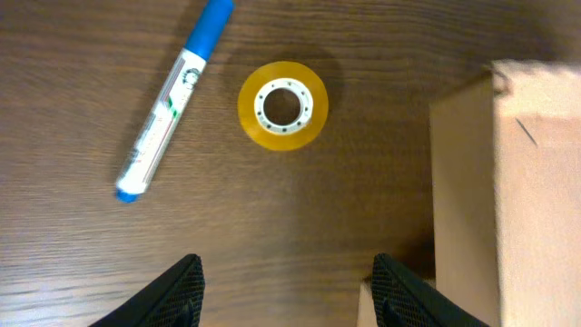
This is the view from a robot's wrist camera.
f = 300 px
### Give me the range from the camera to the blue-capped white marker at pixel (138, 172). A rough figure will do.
Looks like 0.18m.

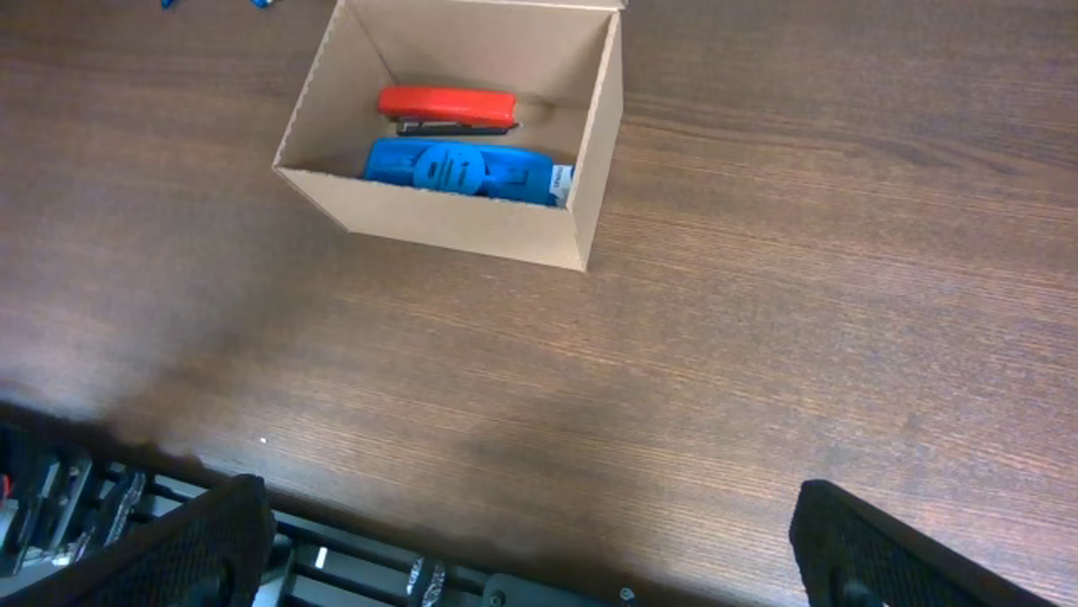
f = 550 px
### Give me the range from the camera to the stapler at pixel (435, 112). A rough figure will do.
Looks like 0.41m.

